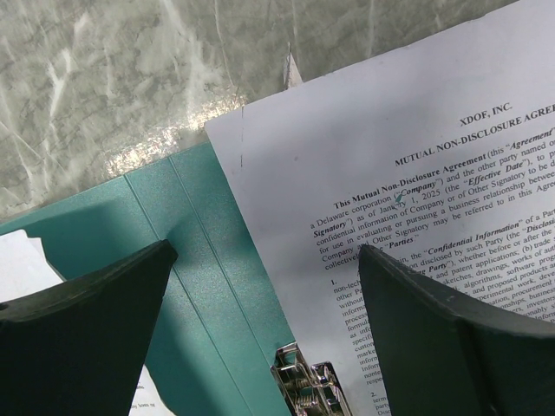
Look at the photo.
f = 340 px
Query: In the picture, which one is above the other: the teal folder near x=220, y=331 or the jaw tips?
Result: the jaw tips
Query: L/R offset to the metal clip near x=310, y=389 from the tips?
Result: right 2.4 cm
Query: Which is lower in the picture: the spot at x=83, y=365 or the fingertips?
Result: the spot at x=83, y=365
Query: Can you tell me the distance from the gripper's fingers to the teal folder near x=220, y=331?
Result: 4.9 cm
